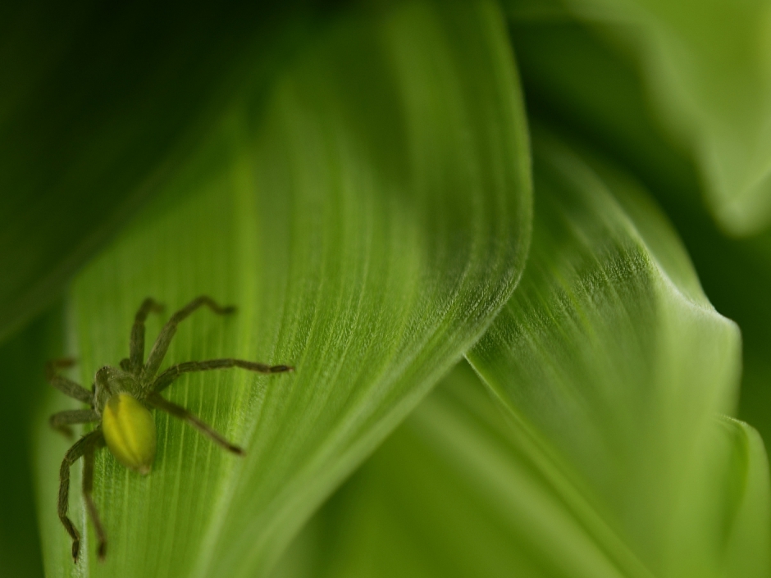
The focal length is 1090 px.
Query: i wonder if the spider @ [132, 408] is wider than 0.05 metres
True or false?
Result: False.
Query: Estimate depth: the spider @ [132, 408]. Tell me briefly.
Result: Roughly 0.092 metres from the viewpoint.
